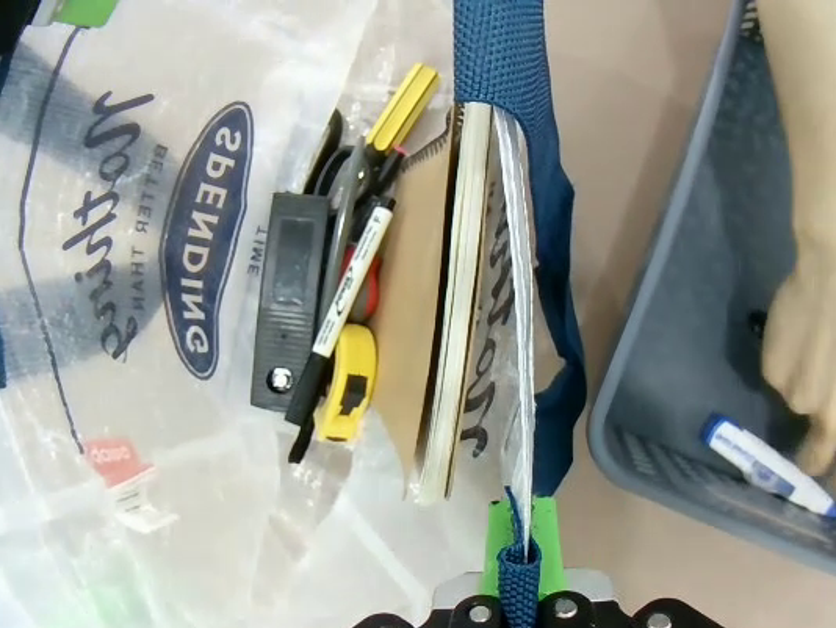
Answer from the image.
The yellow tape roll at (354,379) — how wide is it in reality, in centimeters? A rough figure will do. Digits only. 2
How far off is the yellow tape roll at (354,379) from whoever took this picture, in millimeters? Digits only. 293
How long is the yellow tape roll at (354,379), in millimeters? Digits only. 64
